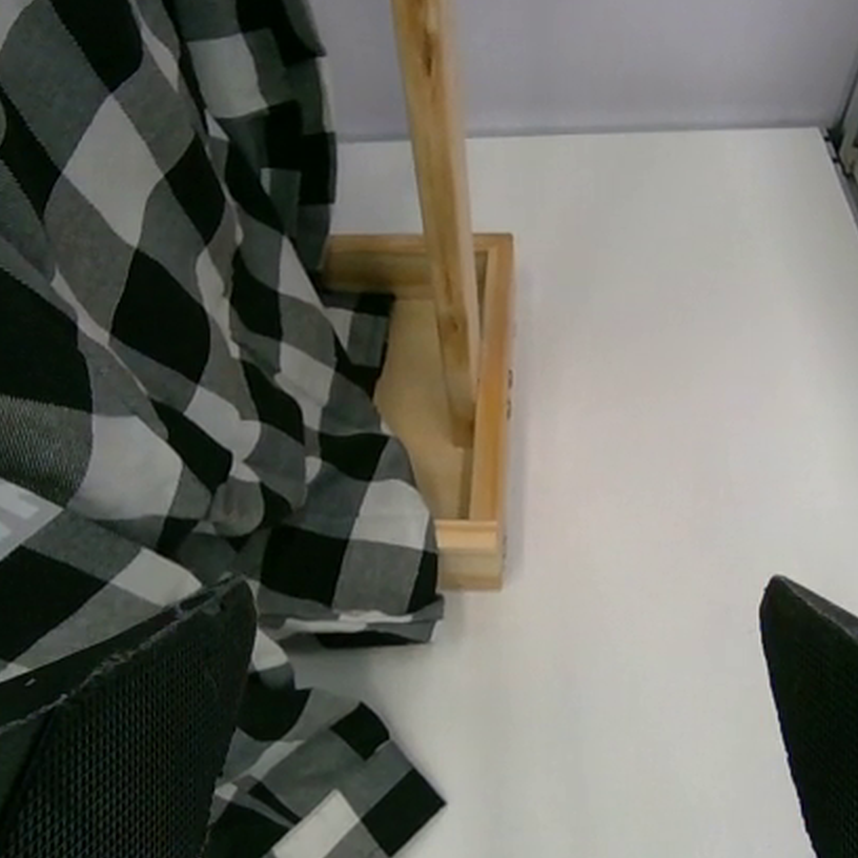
<question>Relative to my gripper, is the cloth located at (95, 165) on the left or the right?
(a) left
(b) right</question>
<answer>(a) left</answer>
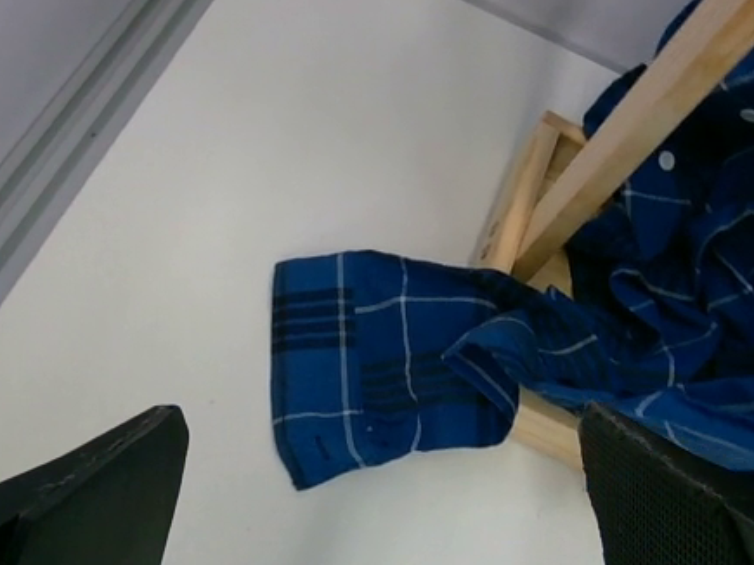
<question>Relative to my gripper, is the cloth located at (741, 314) on the left or the right?
(a) right
(b) left</question>
<answer>(a) right</answer>
